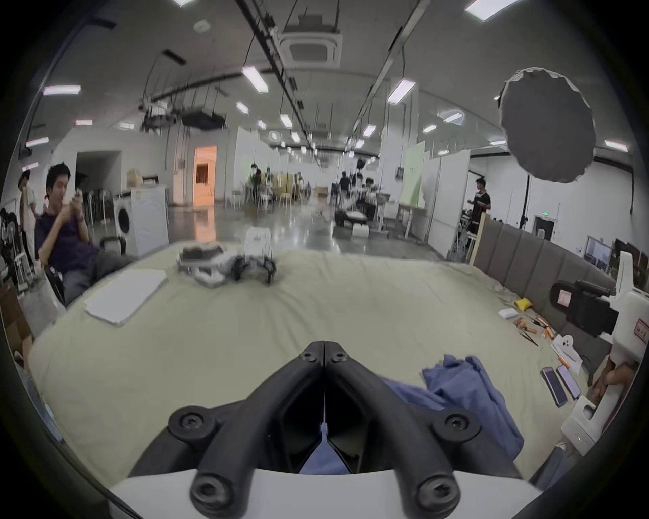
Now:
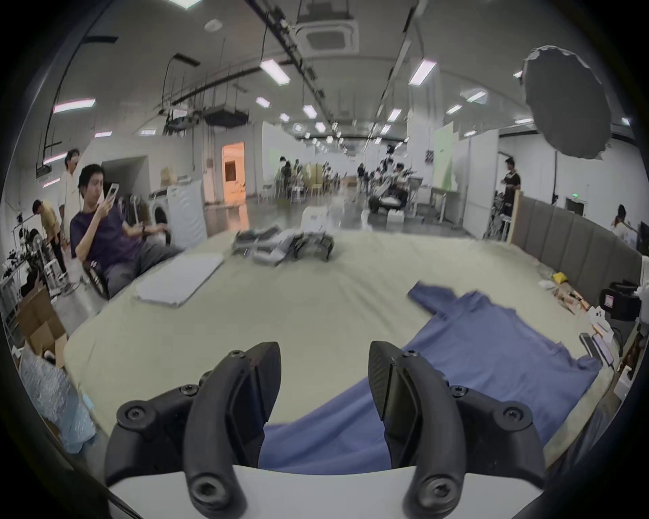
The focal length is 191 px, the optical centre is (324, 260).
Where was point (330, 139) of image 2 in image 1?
[303, 149]
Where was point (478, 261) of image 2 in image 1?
[435, 286]
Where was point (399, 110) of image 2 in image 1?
[374, 127]
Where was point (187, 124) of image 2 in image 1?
[164, 122]
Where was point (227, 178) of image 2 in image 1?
[198, 181]
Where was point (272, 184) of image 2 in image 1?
[241, 191]
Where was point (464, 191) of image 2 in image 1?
[431, 209]
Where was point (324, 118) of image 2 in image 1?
[300, 129]
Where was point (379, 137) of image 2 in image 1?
[352, 151]
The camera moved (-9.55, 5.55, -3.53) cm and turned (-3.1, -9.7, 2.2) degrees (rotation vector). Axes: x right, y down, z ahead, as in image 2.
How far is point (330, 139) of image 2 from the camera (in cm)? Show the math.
Same point in image 1: (303, 149)
Lens distortion: too large to triangulate
Depth by eye ≈ 628.0 cm
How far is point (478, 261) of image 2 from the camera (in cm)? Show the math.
Same point in image 1: (435, 286)
Lens distortion: too large to triangulate
Depth by eye ≈ 74.6 cm
